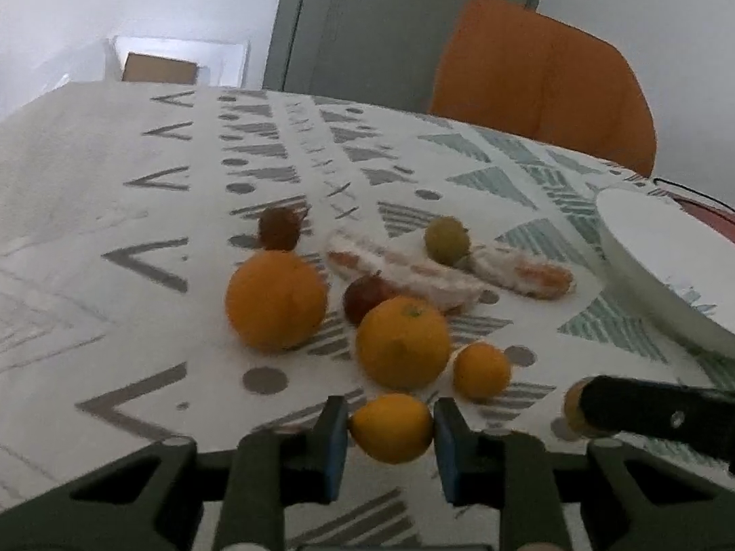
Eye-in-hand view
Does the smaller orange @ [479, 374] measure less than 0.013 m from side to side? no
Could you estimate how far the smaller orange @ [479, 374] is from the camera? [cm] It's 20.4 cm away.
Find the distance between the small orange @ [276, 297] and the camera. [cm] About 18.7 cm from the camera.
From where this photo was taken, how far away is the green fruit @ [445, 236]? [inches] Estimated at 11.2 in.
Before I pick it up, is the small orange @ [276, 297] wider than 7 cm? no
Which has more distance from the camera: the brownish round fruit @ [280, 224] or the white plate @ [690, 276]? The white plate is the more distant one.
